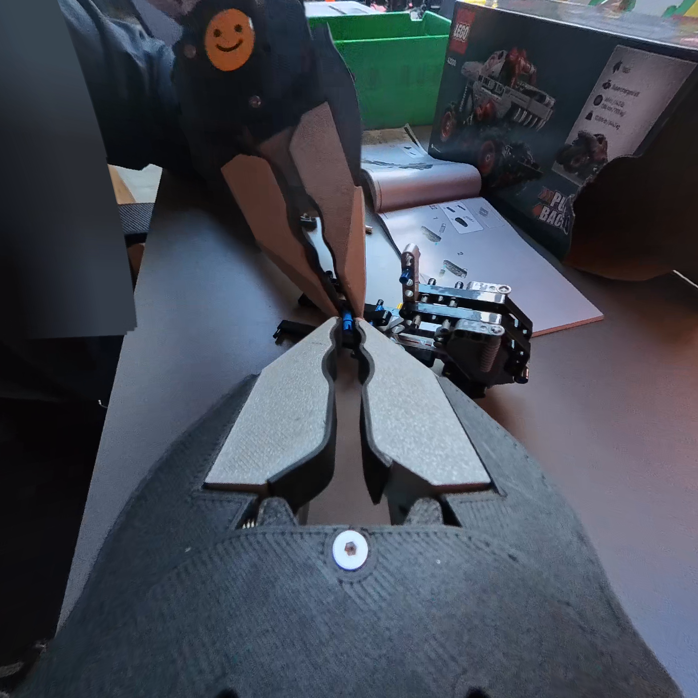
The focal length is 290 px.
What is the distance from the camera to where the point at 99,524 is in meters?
0.155

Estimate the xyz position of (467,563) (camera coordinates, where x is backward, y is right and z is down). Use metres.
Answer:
(-0.048, 0.020, 0.035)

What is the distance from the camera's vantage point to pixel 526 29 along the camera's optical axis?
24.6 centimetres

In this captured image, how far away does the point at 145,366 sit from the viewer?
0.212 metres

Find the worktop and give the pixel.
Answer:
(604, 396)

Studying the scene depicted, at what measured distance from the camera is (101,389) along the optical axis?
0.862 feet

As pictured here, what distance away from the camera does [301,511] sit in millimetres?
154

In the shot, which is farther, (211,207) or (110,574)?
(211,207)

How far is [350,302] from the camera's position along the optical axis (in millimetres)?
154

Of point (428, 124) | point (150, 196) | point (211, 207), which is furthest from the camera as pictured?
point (150, 196)

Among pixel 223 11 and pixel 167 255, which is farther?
pixel 167 255

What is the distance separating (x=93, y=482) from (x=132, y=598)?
0.544 ft

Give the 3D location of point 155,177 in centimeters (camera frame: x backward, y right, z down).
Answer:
(-152.9, -101.1, -89.7)

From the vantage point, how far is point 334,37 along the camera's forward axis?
0.512m

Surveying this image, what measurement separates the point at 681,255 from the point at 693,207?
0.047 m

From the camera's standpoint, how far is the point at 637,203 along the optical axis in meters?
0.227

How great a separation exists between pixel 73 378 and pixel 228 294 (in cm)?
14.2

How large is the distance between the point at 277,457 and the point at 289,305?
19.1 cm
